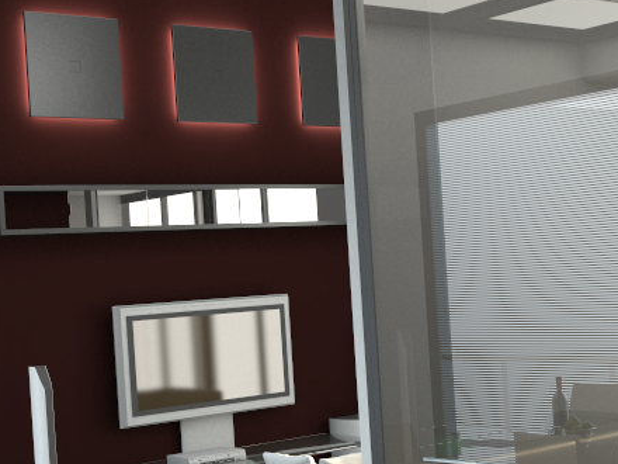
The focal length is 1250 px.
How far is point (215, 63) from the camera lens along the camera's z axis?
29.4 ft

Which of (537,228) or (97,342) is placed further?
(97,342)

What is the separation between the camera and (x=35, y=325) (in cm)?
803

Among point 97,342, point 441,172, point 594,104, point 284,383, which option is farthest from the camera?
point 284,383

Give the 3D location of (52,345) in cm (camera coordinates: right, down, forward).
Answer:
(-166, 74, 809)

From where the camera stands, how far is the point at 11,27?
26.5 ft

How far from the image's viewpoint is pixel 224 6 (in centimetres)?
911

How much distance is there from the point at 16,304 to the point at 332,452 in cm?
274

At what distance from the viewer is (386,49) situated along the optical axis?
3978 millimetres

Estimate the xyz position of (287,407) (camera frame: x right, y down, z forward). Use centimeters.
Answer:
(-16, 130, 921)

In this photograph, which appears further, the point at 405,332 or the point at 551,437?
the point at 405,332

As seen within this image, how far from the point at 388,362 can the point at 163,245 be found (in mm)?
4819

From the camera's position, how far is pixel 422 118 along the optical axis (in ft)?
12.7

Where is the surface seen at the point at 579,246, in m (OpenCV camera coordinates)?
(0.74, 0.04, 3.38)

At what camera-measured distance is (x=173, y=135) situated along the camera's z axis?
8.77 metres

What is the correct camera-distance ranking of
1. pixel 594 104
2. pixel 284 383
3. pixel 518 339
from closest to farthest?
pixel 594 104 → pixel 518 339 → pixel 284 383

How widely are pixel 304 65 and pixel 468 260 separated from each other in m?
5.92

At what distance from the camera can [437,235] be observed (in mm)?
3818

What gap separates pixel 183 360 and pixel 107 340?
53cm

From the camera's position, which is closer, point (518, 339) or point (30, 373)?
point (518, 339)

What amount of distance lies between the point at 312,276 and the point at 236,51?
5.79ft

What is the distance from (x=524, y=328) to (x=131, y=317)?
5.03m

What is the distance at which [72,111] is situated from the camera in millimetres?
8241
